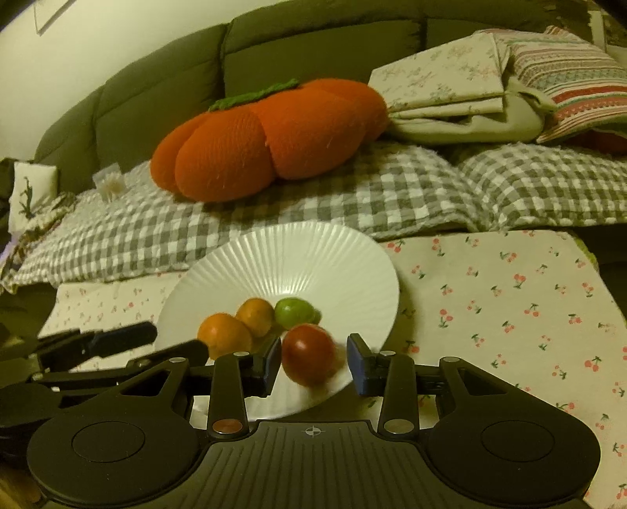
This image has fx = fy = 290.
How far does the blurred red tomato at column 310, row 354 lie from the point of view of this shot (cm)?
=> Around 14.0 centimetres.
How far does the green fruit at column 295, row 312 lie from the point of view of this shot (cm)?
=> Around 23.6 centimetres.
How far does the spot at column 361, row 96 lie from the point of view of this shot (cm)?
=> Around 33.5 centimetres.
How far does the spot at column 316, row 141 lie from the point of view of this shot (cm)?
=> Around 29.8 centimetres.
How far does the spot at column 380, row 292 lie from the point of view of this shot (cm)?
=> Around 22.0 centimetres.
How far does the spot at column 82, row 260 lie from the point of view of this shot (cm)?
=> Around 39.4 centimetres.
